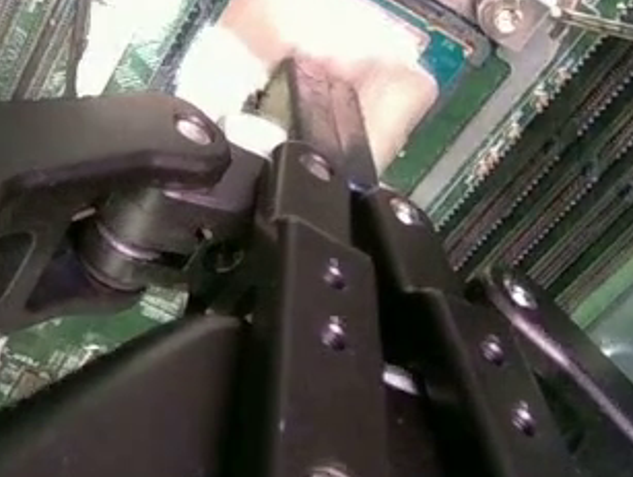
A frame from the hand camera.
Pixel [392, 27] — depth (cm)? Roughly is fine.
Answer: 15 cm
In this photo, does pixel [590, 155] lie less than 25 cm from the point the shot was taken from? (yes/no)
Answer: yes
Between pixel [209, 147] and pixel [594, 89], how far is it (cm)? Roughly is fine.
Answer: 9 cm
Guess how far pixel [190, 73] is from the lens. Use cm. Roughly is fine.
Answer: 15 cm
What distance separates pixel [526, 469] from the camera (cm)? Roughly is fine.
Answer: 8 cm
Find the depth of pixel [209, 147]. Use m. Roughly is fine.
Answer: 0.11 m
